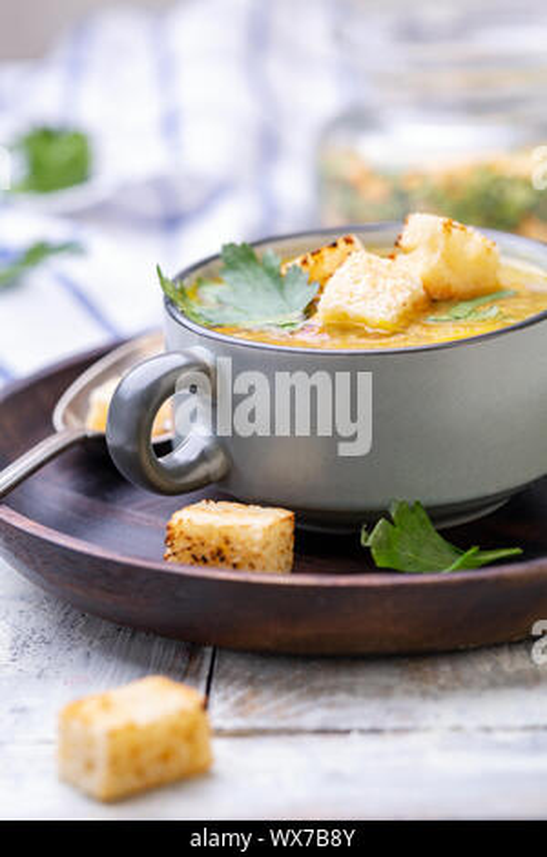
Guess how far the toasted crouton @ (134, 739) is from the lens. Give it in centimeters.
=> 40.2 cm
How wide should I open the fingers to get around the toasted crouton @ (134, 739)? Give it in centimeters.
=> 2.1 cm
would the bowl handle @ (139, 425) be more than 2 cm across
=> yes
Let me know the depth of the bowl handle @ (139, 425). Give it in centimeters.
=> 46.5 cm
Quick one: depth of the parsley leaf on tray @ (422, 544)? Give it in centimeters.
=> 45.8 cm
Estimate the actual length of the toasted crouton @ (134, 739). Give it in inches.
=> 1.2 in
